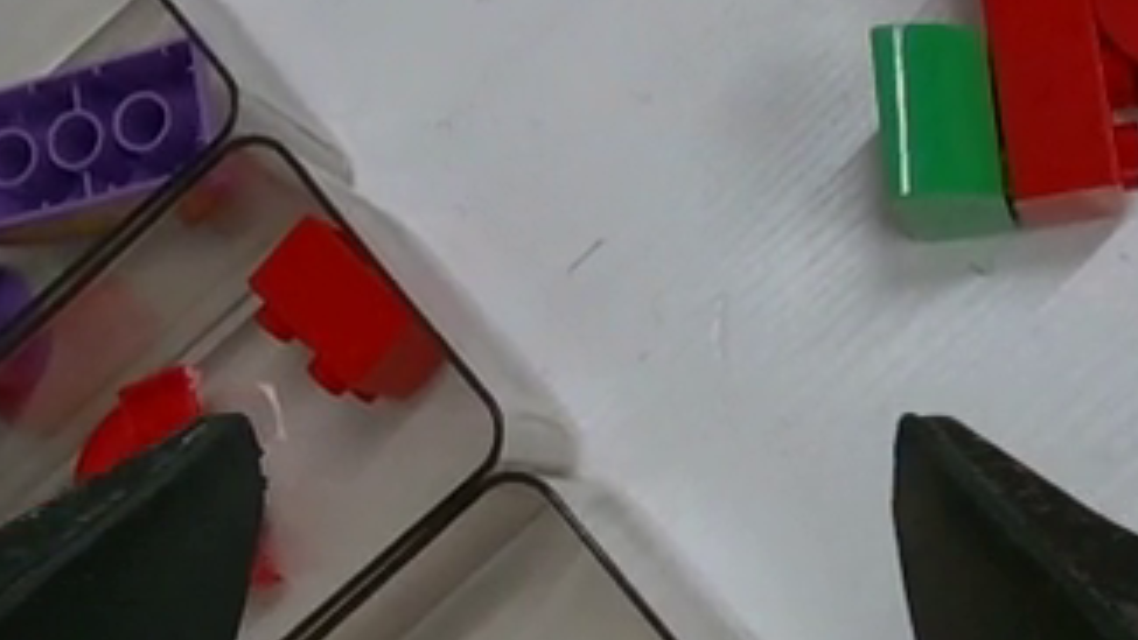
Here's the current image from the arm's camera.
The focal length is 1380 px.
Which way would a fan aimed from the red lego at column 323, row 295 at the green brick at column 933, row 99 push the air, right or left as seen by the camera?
right

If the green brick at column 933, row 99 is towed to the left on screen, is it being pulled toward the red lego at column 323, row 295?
yes

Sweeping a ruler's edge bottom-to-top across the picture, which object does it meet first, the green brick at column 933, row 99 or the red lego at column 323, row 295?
the red lego

